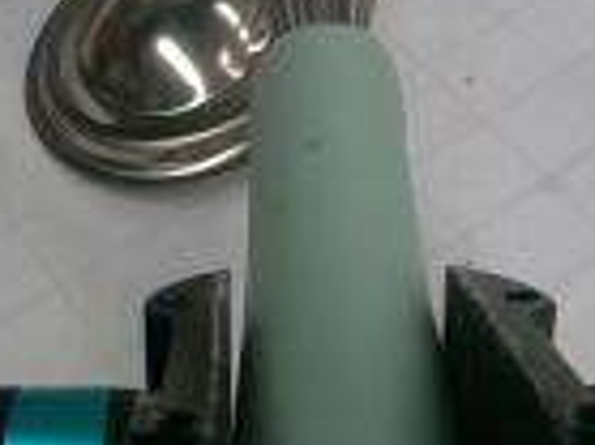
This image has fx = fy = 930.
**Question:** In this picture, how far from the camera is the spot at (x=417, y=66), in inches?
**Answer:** Close to 8.5 in.

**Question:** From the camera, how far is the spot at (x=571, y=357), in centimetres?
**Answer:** Roughly 17.6 cm from the viewpoint.

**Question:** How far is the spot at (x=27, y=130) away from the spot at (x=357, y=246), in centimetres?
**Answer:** 13.3 cm

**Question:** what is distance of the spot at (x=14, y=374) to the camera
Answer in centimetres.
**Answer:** Estimated at 17.4 cm.

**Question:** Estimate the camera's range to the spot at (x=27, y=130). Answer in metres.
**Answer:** Approximately 0.206 m.

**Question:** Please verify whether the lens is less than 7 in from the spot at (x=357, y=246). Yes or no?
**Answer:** yes

